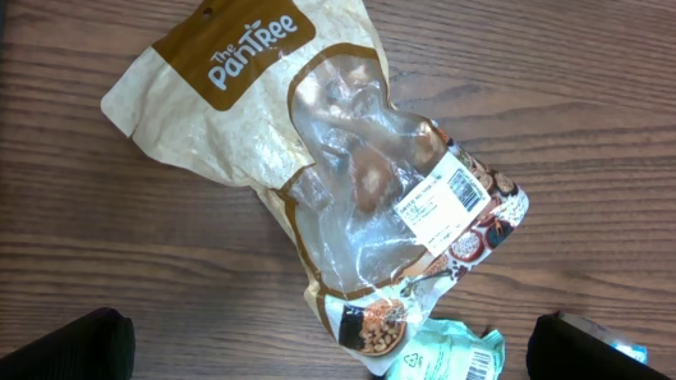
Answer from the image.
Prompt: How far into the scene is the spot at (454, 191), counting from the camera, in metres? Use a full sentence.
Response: In camera coordinates, the spot at (454, 191) has a depth of 0.235 m.

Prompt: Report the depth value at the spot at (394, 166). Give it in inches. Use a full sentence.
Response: The distance between the lens and the spot at (394, 166) is 9.2 in.

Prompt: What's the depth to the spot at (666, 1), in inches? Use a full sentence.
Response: The distance from the camera to the spot at (666, 1) is 11.6 in.

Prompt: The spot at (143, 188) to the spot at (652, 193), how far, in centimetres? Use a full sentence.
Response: The direct distance between the spot at (143, 188) and the spot at (652, 193) works out to 34.9 cm.

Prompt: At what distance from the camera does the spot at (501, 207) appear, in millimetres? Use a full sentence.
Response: The camera sees the spot at (501, 207) at a depth of 250 mm.

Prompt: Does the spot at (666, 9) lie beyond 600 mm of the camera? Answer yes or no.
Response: No.

